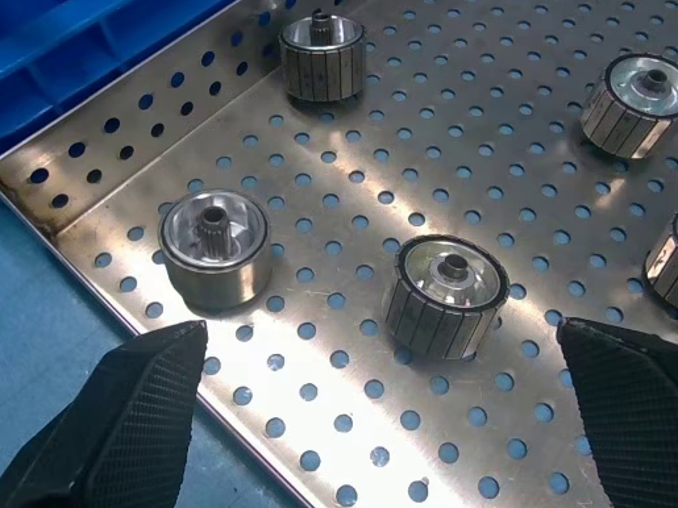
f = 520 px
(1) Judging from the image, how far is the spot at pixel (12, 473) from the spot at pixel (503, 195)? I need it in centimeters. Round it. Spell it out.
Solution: twenty centimetres
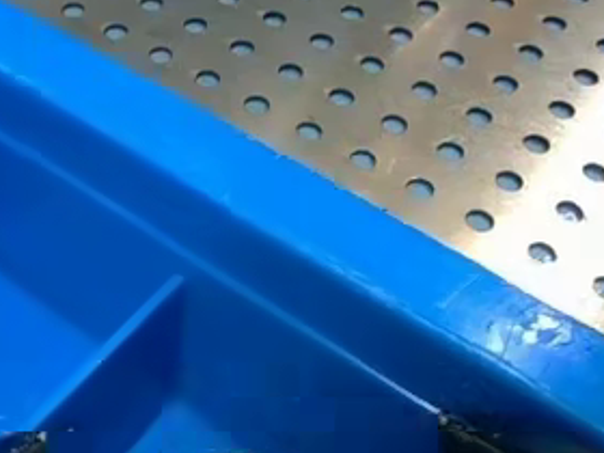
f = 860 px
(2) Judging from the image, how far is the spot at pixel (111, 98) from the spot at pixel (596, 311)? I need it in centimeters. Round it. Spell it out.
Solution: twelve centimetres
